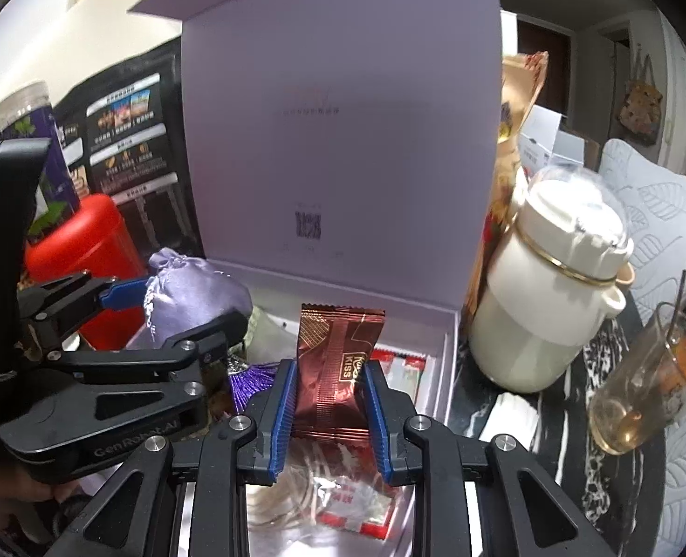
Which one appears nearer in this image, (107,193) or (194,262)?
(194,262)

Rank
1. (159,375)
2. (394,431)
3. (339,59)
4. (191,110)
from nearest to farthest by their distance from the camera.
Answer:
1. (394,431)
2. (159,375)
3. (339,59)
4. (191,110)

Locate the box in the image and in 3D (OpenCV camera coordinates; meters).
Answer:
(443, 361), at (0.068, 0.055, 0.178)

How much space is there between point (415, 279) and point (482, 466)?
13.5cm

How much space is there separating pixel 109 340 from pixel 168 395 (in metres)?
0.148

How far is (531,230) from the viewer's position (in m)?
0.136

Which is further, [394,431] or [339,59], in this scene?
[339,59]

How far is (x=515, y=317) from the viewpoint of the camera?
154mm

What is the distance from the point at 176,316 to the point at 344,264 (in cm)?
11.4

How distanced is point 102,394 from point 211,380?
0.242 feet

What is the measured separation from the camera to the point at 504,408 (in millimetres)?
162

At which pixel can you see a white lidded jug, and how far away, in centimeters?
(551,291), 13.1 centimeters

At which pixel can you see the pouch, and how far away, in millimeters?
(187, 295), 134 millimeters

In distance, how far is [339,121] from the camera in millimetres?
148

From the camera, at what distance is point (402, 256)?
0.180 metres

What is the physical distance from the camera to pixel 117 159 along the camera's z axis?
184mm

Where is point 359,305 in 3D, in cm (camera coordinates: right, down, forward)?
(1.2, 2.0, 21.2)

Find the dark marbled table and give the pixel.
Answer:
[565,444]

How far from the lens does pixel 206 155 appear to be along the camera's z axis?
189 mm

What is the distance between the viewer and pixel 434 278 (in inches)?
7.08

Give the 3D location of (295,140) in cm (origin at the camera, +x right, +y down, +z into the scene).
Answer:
(-2.9, -8.6, 16.2)
